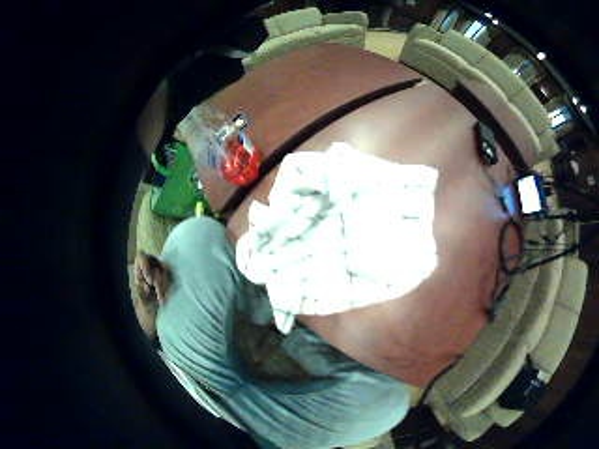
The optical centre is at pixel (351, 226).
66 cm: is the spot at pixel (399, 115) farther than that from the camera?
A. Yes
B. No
B
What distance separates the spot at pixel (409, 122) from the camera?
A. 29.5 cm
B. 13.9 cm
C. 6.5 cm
A
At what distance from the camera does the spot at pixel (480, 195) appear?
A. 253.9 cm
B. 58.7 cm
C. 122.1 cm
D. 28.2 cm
D
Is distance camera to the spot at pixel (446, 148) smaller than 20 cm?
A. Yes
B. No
B
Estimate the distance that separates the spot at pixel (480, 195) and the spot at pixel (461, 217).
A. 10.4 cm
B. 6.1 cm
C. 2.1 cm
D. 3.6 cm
A
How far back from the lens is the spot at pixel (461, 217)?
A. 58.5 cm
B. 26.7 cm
B
